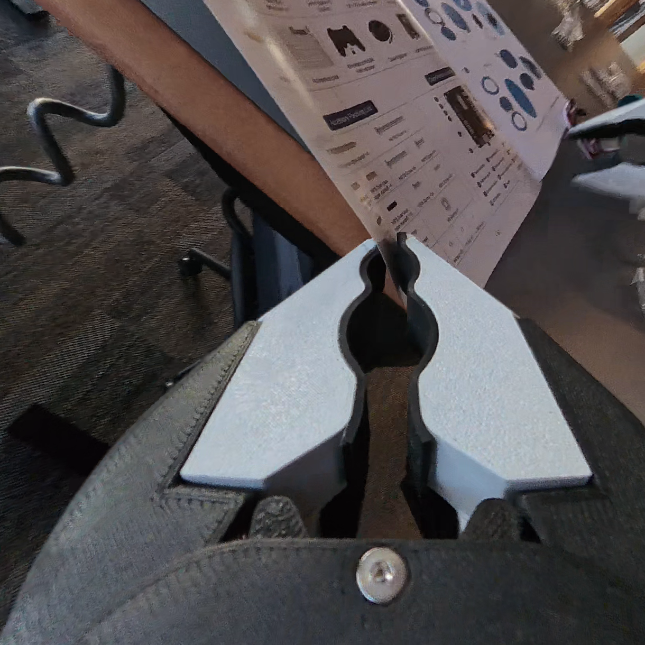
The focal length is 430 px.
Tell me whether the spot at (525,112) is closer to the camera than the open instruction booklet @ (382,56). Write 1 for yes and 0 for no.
0

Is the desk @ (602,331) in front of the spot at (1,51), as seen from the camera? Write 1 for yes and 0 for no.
1

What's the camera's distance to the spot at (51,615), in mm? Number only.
61

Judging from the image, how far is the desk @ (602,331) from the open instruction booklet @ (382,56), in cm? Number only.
18.9

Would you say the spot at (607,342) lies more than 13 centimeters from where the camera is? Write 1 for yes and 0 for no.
1

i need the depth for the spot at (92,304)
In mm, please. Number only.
1269

